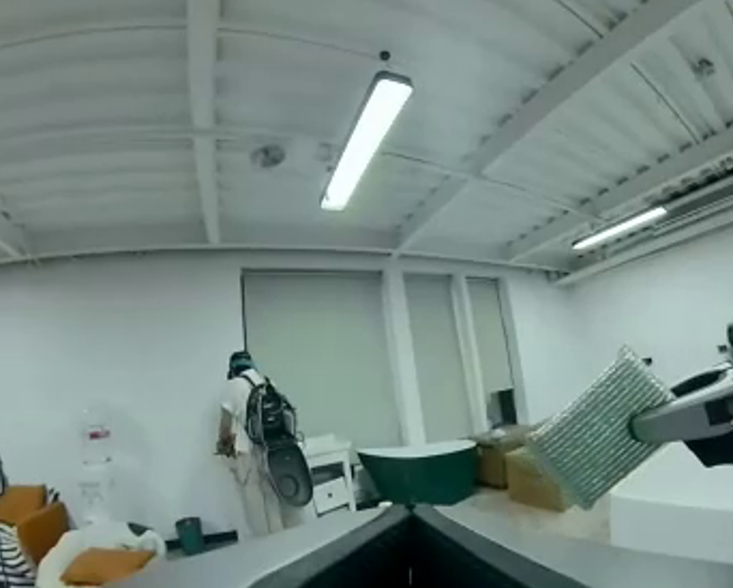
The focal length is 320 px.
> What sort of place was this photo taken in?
A white-walled indoor room
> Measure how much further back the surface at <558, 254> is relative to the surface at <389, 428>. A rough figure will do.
1.2 metres
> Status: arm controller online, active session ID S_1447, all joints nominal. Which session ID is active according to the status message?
S_1447
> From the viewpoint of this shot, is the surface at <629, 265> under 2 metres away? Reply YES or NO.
NO
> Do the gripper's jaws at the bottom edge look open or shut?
The jaws look closed, with their tips meeting in the middle.
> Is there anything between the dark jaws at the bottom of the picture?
Nothing that I can see
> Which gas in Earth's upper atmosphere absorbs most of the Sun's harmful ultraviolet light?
Ozone
